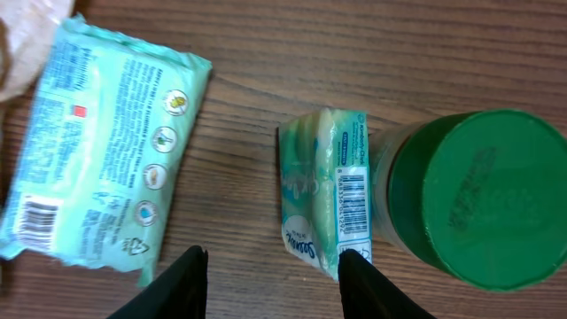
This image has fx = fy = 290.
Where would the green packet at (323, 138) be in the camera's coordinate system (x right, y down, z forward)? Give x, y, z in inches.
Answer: [0.7, -0.3, 5.0]
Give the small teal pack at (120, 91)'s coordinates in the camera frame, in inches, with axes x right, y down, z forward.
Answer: [-3.1, -1.3, 5.5]
